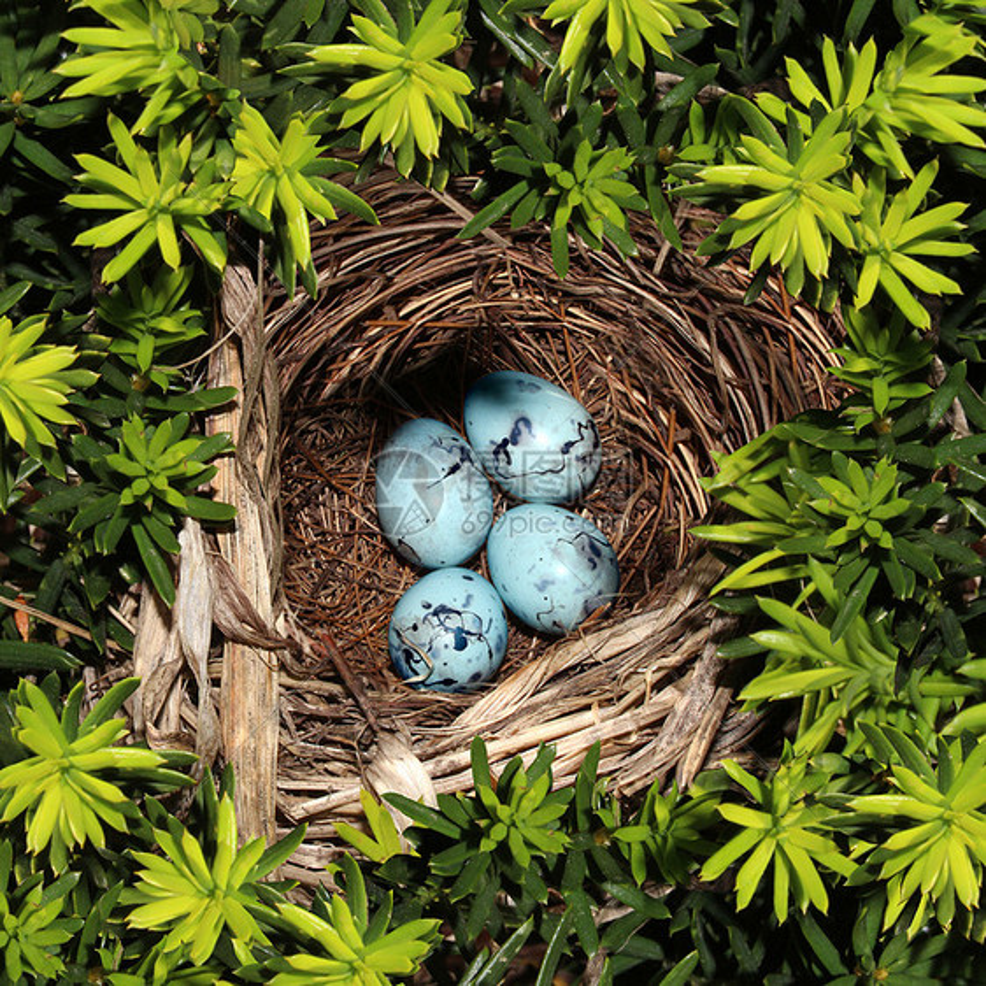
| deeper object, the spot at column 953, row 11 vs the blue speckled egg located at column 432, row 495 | blue speckled egg located at column 432, row 495 |
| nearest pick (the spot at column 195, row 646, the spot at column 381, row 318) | spot at column 195, row 646 |
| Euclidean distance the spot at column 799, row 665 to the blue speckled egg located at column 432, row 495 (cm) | 11.7 |
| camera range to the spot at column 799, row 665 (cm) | 20.5 |
